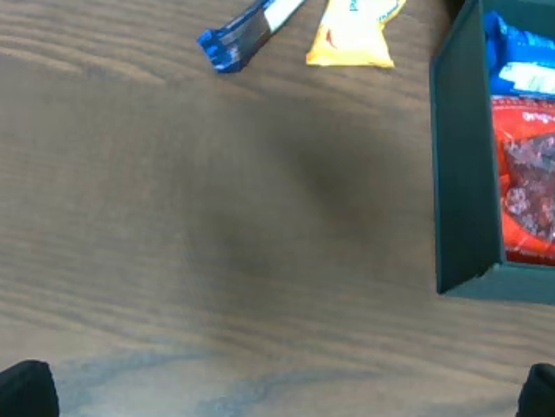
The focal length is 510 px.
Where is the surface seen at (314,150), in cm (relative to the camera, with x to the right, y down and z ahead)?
(2.6, -4.1, 35.9)

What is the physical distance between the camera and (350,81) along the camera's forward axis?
0.381 m

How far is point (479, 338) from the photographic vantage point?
0.321 meters

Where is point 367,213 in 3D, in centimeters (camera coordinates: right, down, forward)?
(6.1, 0.4, 34.5)

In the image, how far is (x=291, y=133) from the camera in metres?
0.363

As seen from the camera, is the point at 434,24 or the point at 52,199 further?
the point at 434,24

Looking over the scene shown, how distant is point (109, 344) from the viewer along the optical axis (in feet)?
0.995

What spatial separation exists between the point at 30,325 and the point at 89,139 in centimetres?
12.8

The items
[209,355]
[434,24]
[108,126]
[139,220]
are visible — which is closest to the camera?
[209,355]

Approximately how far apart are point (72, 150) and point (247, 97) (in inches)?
5.03

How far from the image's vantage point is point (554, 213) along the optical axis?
1.015ft

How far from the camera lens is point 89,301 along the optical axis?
31.1cm

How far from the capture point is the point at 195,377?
300 millimetres

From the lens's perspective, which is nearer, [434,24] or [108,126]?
[108,126]

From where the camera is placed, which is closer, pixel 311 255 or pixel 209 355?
pixel 209 355

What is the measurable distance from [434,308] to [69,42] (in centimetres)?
32.1

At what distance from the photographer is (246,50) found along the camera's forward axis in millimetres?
369

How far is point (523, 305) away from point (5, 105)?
37.9 cm

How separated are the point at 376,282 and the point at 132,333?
0.157 meters

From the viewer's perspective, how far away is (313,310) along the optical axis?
1.047ft

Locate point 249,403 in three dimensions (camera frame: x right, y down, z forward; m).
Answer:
(-0.017, 0.115, 0.297)

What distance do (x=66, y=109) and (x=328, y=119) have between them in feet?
0.611

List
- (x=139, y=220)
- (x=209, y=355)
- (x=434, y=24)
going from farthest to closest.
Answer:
(x=434, y=24) > (x=139, y=220) > (x=209, y=355)
